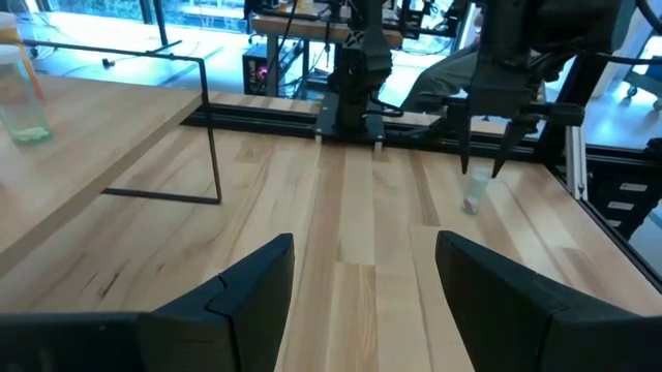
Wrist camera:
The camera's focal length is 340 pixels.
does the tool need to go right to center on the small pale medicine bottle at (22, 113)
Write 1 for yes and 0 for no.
0
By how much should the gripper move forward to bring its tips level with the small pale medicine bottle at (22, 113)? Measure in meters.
The approach depth from the fingertips to the small pale medicine bottle at (22, 113) is about 0.136 m.
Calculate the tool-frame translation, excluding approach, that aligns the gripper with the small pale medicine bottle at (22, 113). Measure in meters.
The in-plane displacement from the gripper axis to the small pale medicine bottle at (22, 113) amounts to 0.226 m left and 0.027 m up.
